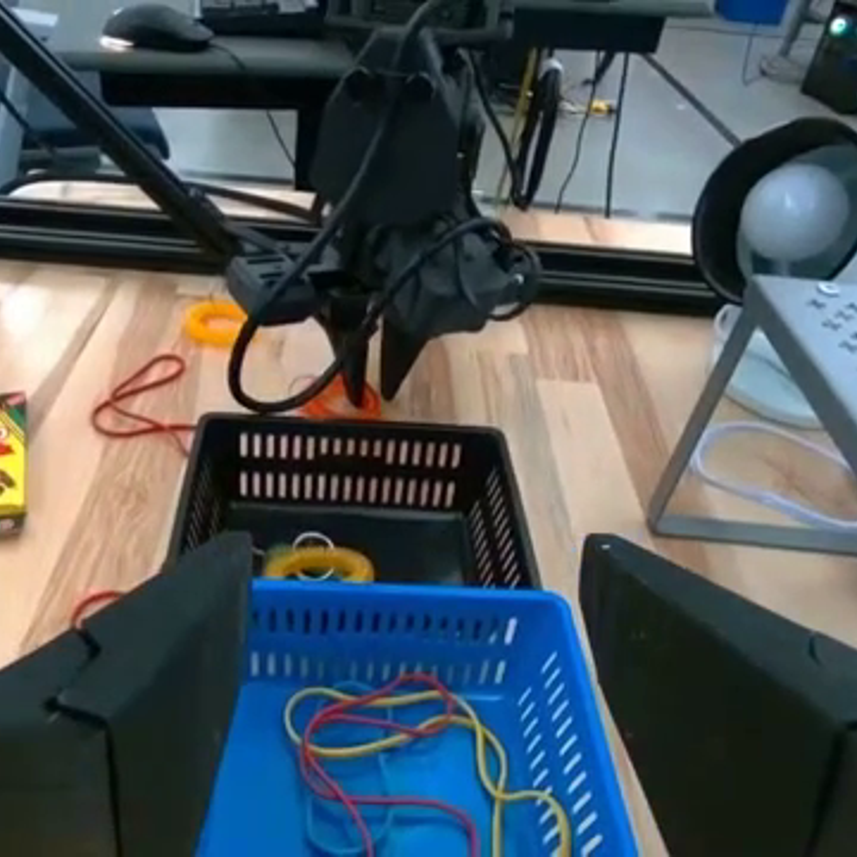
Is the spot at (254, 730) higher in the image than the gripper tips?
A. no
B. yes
A. no
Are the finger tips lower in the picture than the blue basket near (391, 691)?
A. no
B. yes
A. no
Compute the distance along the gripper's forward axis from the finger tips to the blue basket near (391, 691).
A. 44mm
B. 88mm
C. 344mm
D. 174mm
D. 174mm
